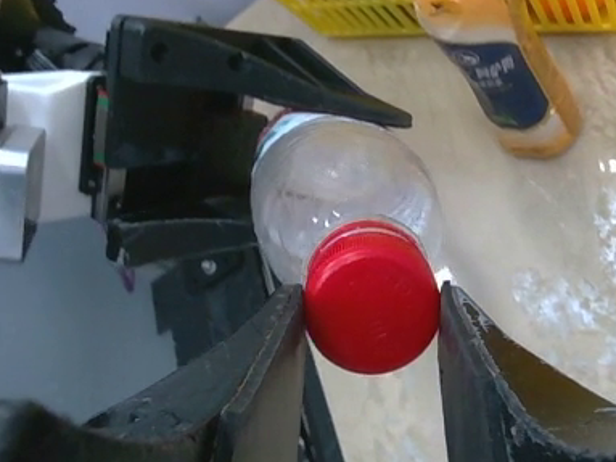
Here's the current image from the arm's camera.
### With respect to the red cap seen at column 372, row 290, what is the relative position of the blue label seen at column 512, row 97 along the camera's left/right, up/down and forward/back axes? In m, please. No need to be exact. Positive means right and down and forward.
(0.09, -0.10, 0.29)

### To bring the red cap seen at column 372, row 290 to the bottle seen at column 468, row 0, should the robot move it toward the left or the right side of the image?
right

### Seen from the camera, does the red cap seen at column 372, row 290 have to move closer or farther to get over to the bottle seen at column 468, row 0?
farther

### The blue label seen at column 512, row 97 won't move. To reach it, does the bottle seen at column 468, row 0 go up or down in the image?
down

### Is the blue label seen at column 512, row 97 too wide for gripper fingers that max out at 0.02 m? (Y/N)
Y

